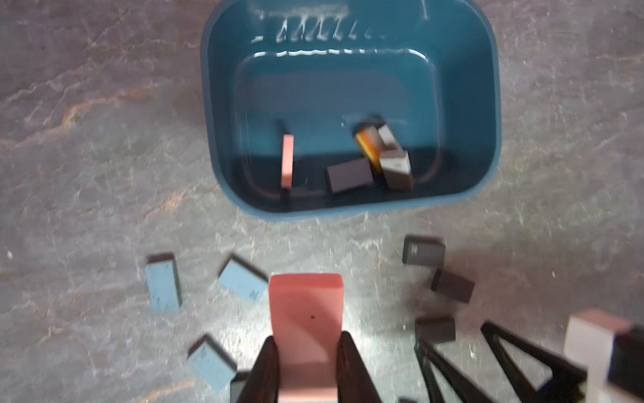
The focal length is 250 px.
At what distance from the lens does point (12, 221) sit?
0.208 meters

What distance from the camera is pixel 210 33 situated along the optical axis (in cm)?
17.8

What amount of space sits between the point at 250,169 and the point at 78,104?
6.42 inches

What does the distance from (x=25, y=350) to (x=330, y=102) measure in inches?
14.15

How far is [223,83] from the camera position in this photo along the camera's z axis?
21.5cm

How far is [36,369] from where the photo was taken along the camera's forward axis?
0.215 meters

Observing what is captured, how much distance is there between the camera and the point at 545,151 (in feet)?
1.061

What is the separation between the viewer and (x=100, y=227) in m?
0.223

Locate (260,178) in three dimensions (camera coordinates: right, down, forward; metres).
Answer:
(-0.062, -0.021, 0.248)

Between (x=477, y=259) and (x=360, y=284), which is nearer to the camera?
(x=360, y=284)

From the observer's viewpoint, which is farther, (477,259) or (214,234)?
(477,259)

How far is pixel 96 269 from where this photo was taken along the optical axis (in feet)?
0.733

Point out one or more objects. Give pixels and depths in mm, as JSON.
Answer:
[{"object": "dark teal storage box", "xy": [214, 96], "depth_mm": 189}, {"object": "pink eraser", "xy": [304, 311], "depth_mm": 86}]

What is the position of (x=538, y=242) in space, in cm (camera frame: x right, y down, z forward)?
(26.4, 4.7, 32.6)

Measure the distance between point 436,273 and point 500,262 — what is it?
0.086 m

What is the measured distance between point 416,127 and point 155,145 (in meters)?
0.266

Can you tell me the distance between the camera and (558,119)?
12.82 inches
